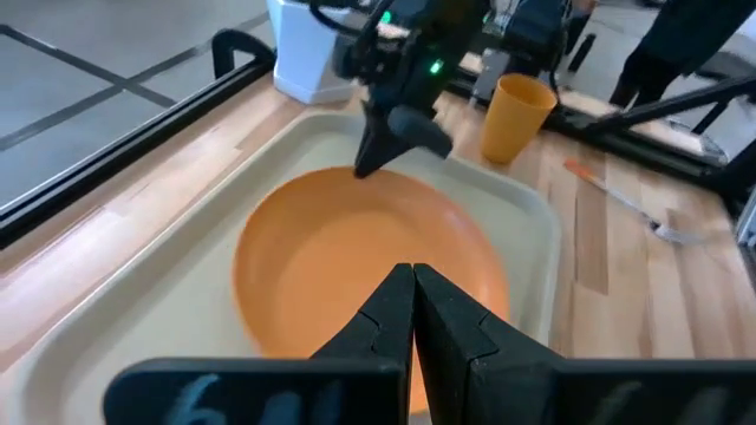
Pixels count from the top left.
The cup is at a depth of 49.2 centimeters.
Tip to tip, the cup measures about 12.3 centimeters.
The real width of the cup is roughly 6.9 centimeters.
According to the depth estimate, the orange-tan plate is 40.6 centimeters from the camera.
